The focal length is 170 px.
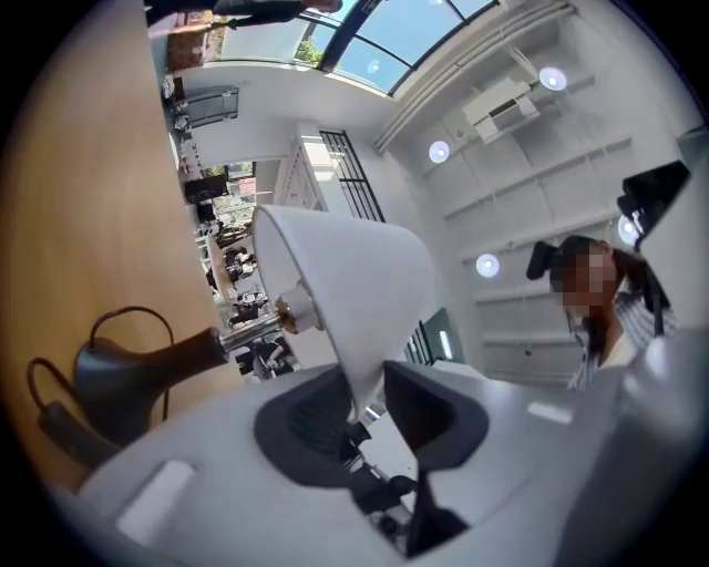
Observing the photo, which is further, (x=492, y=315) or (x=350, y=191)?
(x=492, y=315)

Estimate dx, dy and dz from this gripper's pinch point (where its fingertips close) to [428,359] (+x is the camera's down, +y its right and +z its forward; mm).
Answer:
(1732, 1542, 3352)

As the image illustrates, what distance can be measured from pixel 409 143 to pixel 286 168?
349.1 cm

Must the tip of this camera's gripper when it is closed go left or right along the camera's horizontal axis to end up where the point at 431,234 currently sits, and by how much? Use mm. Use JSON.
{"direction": "right", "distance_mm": 1828}

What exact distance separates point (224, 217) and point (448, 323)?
271.44 inches

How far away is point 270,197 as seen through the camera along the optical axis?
442.9 centimetres

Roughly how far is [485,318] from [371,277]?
217.87 inches

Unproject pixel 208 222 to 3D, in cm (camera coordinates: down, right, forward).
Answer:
(-155.2, -393.4, 330.1)

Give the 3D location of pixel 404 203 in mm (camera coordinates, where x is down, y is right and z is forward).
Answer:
(-1949, 1101, 3832)

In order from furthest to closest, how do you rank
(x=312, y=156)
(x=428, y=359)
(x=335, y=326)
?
(x=428, y=359) → (x=312, y=156) → (x=335, y=326)

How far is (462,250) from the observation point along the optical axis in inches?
164.25

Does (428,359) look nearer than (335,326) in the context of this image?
No

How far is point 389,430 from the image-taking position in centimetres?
197.8

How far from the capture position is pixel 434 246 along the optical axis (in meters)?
4.021

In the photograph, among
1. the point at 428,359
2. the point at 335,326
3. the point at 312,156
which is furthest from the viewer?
the point at 428,359

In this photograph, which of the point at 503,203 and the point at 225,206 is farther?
the point at 225,206

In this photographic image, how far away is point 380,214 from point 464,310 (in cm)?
343.1

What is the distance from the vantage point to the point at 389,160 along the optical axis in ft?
12.698

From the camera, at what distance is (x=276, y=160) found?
3274 millimetres

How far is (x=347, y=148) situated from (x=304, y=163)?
112.9cm

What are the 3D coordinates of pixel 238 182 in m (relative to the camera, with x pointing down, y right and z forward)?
(-2.590, -3.158, 3.374)

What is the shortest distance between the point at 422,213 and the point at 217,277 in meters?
4.484

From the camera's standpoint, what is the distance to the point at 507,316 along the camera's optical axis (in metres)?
3.592

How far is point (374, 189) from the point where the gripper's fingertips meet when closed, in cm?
401.4

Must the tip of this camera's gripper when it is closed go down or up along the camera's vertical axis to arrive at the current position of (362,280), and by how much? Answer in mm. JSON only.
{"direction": "up", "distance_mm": 54}

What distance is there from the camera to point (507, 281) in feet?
11.166

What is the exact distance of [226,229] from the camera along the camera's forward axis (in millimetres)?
3786
